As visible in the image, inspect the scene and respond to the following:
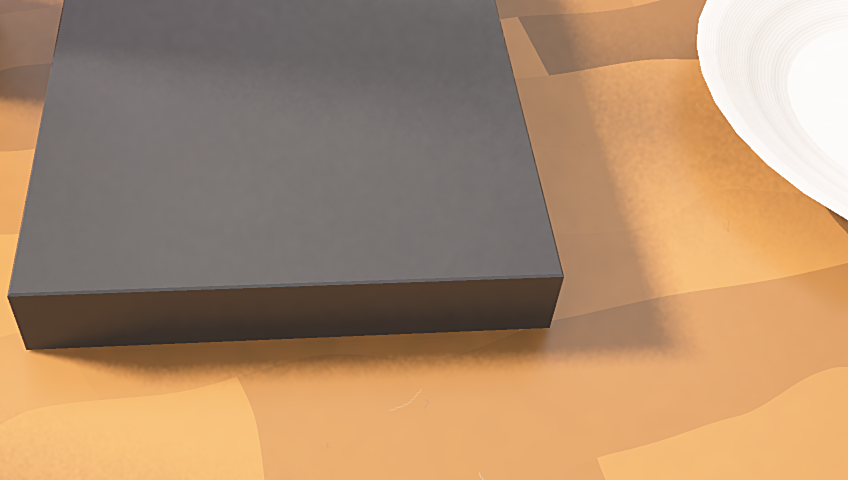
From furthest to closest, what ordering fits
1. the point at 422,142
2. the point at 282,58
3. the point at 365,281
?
the point at 282,58 → the point at 422,142 → the point at 365,281

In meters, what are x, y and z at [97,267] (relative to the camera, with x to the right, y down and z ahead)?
(-0.115, 0.010, 0.368)

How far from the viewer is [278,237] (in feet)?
1.26

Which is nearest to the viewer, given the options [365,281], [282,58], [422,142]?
[365,281]

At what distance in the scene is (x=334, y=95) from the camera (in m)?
0.44

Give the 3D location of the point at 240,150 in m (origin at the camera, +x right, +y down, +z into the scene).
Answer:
(-0.072, -0.035, 0.411)

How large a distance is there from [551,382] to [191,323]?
13.4 centimetres

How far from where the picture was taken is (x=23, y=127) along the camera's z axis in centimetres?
45.7

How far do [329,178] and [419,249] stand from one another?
4.9cm

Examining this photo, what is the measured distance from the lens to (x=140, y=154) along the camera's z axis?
15.97 inches

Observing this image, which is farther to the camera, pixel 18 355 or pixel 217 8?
pixel 217 8

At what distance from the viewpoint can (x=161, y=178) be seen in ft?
1.31

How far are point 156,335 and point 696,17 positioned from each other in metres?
0.33

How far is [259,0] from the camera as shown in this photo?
18.71 inches

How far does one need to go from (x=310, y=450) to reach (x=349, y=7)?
212 mm

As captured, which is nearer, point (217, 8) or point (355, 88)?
point (355, 88)

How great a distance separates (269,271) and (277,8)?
15.3 centimetres

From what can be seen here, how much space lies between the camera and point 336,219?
1.284 ft

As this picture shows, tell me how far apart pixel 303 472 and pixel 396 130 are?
0.474ft

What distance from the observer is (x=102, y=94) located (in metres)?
0.43

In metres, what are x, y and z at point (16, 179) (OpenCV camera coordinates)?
(-0.170, -0.025, 0.437)

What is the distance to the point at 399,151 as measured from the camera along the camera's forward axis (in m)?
0.42
